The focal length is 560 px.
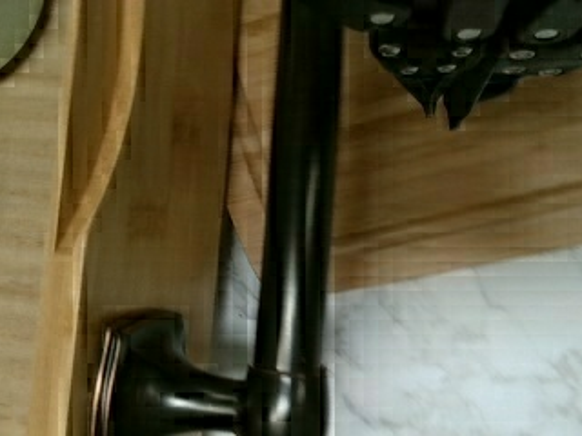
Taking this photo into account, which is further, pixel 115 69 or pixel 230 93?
pixel 230 93

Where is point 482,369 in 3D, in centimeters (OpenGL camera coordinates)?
(8.3, -6.6, -23.8)

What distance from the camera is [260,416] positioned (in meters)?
0.168

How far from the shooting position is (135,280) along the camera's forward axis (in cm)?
18.6

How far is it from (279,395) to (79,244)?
0.235 feet

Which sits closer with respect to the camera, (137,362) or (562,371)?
(137,362)

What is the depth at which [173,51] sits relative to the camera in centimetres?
20.2

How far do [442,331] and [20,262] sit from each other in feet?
0.638

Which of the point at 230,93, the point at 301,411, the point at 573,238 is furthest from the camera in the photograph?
the point at 230,93

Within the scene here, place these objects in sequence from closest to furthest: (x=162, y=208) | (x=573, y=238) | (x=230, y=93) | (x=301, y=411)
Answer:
(x=301, y=411), (x=162, y=208), (x=573, y=238), (x=230, y=93)

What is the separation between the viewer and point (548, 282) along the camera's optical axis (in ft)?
0.763

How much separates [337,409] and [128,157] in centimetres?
14.8

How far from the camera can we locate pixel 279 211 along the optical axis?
0.580ft

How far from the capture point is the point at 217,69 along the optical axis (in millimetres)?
238

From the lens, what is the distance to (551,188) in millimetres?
225

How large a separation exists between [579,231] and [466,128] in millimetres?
63

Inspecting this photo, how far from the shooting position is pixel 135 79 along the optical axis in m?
0.181

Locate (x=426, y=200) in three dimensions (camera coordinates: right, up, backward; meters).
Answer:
(0.058, 0.007, -0.238)

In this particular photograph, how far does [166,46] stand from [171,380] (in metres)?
0.111

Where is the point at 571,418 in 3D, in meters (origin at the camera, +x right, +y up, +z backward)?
(0.117, -0.084, -0.228)

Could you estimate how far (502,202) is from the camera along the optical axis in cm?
23.0

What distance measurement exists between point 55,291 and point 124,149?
0.046m

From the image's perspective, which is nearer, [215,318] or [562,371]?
[562,371]
